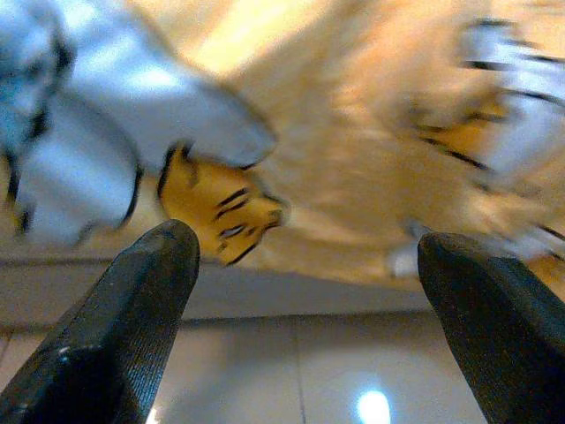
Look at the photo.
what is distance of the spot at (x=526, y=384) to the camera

6.4 centimeters

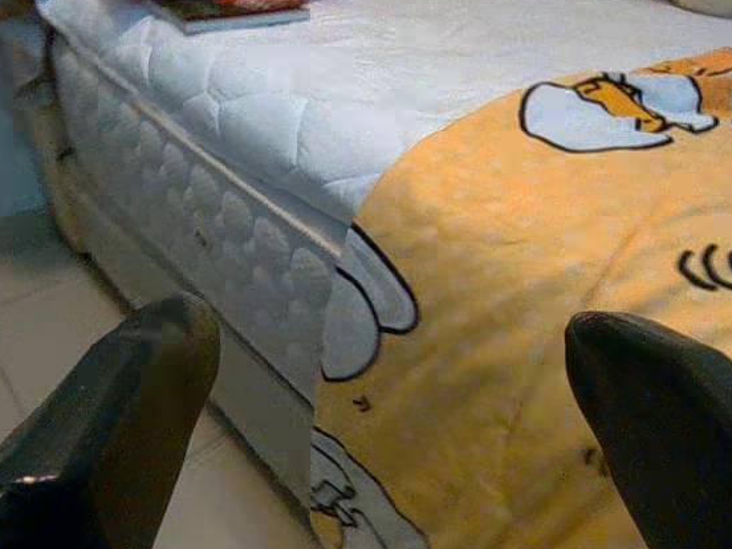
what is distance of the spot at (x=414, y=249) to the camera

41.6 centimeters

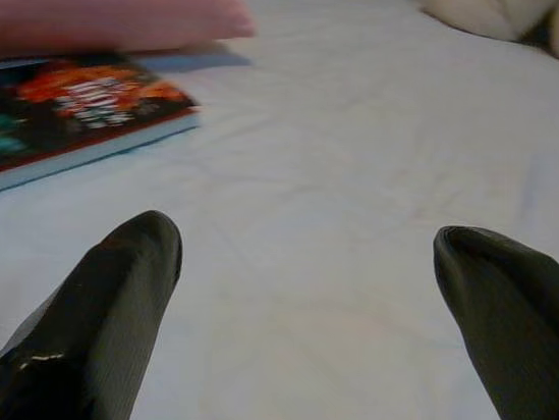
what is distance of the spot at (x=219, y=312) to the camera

22.9 centimeters

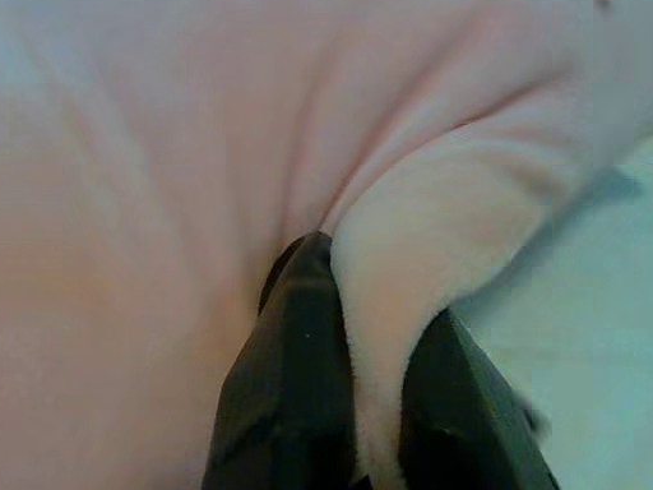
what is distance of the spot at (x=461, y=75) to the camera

11.3 centimeters

